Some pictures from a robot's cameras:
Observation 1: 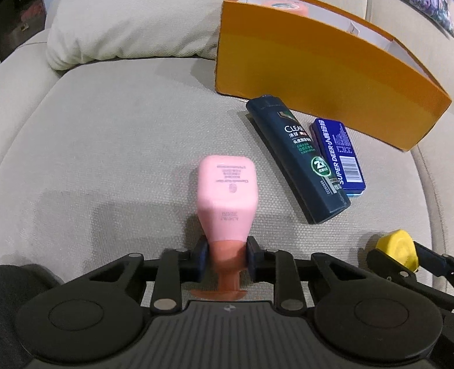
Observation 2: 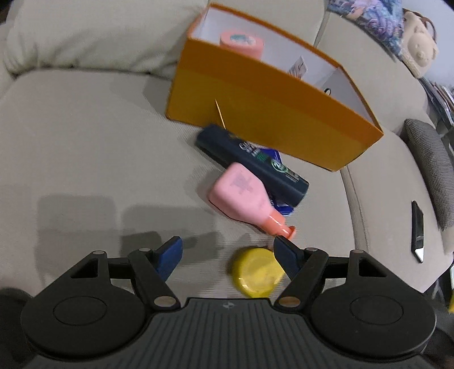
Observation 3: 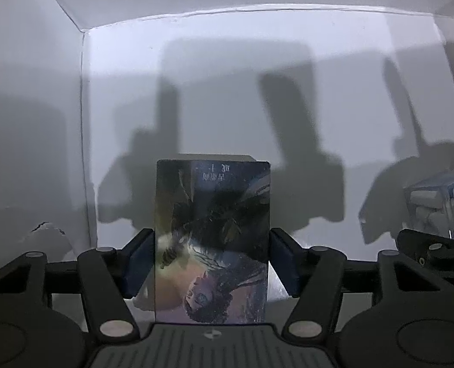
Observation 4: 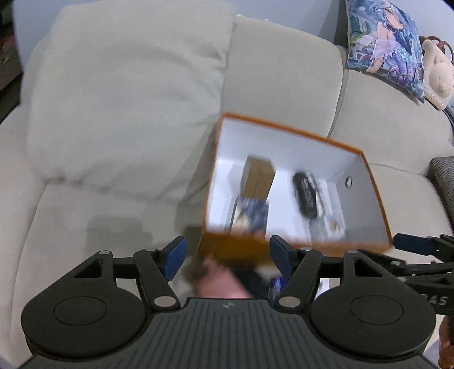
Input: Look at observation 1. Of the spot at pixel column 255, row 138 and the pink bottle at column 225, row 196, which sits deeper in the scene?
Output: The spot at pixel column 255, row 138.
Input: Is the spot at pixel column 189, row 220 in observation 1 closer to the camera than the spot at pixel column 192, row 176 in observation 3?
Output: No.
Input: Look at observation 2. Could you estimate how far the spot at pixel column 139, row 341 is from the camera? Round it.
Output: 4 centimeters.
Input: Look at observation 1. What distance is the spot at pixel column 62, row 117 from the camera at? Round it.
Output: 23 centimeters.
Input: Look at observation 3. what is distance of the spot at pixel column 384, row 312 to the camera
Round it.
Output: 6 centimeters.
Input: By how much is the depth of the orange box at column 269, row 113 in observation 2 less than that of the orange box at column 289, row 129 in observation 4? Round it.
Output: 11 centimeters.
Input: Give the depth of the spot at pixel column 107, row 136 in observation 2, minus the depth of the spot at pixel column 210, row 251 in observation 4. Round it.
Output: -4 centimeters.
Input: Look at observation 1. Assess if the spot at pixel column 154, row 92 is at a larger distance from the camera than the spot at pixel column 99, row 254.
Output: Yes.
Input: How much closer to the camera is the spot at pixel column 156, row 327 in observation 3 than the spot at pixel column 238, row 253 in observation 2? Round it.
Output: 14 centimeters.
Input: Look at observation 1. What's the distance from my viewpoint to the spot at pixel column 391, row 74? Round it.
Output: 15 centimeters.
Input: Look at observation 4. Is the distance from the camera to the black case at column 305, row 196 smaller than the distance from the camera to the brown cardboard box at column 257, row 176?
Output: No.
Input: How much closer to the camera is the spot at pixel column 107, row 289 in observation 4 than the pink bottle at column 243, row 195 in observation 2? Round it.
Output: 14 centimeters.
